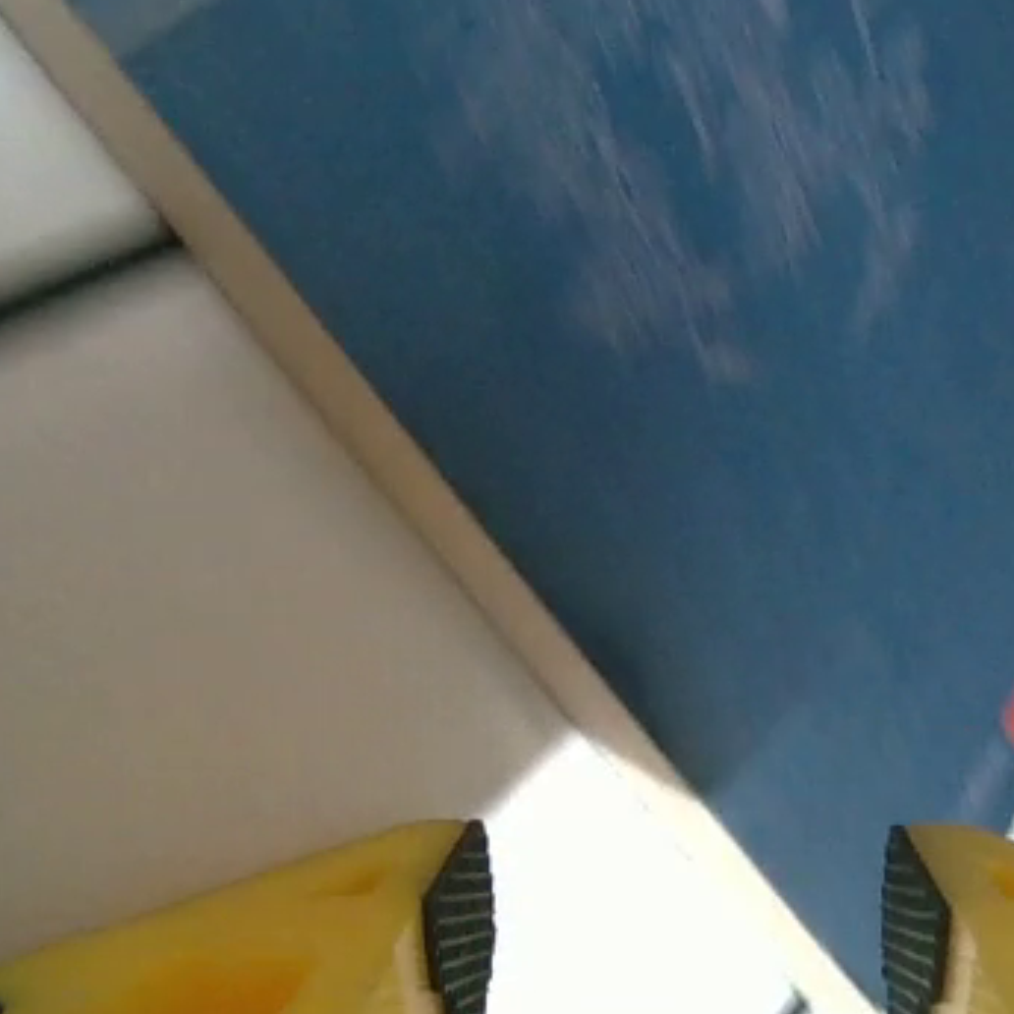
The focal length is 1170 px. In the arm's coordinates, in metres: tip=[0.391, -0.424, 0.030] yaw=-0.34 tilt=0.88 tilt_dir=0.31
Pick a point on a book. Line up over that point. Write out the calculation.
Book: at (756, 166)
Spot straight below the gripper: (556, 833)
Offset right in the image ≈ 0.013 m
Offset up in the image ≈ 0.061 m
Image right, in the arm's axes = (cos(yaw), sin(yaw)) = (cos(-0.34), sin(-0.34)) = (0.943, -0.333)
Image up, in the arm's axes = (-sin(yaw), cos(yaw)) = (0.333, 0.943)
Move = offset right × image right + offset up × image up = 0.013 × (0.943, -0.333) + 0.061 × (0.333, 0.943) = (0.033, 0.053) m
Target = tip + move = (0.391, -0.424) + (0.033, 0.053) = (0.424, -0.371) m
Length of the move = √(0.033² + 0.053²) = 0.062 m
Lined up before moving (within 0.02 m)? 0.062 ≥ 0.02, so no
